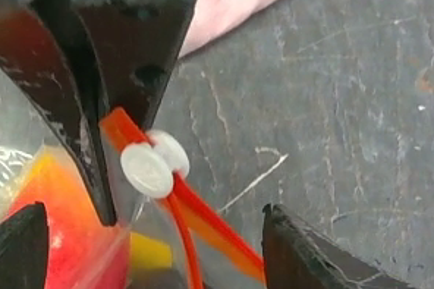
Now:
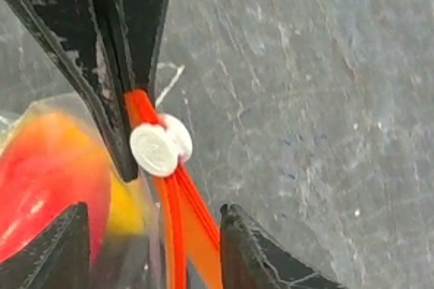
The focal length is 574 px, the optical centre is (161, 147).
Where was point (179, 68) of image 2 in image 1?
[282, 156]
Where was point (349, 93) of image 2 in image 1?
out of view
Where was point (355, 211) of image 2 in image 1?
out of view
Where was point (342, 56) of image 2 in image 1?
out of view
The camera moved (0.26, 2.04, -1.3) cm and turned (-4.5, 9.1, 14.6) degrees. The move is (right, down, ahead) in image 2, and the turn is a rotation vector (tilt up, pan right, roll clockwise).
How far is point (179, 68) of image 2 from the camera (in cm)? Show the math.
Same point in image 1: (282, 156)
Lens distortion: small
With the camera's turn undone = (282, 156) rotated by (4.5, -9.1, -14.6) degrees = (183, 93)
Shift in y = 93 - 68 = 25 px
Pixels from centre = 93 - 147 = -54 px
Depth = (focal length * move down - pixels from centre * move ahead) / shift = (574 * 2.04 - (-54) * (-1.3)) / 25 = (1170.96 - 70.2) / 25 = 1100.76 / 25 = 44.0 cm
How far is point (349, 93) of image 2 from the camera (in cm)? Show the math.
Same point in image 1: out of view, so can't triangulate
Depth ~ 48.5 cm
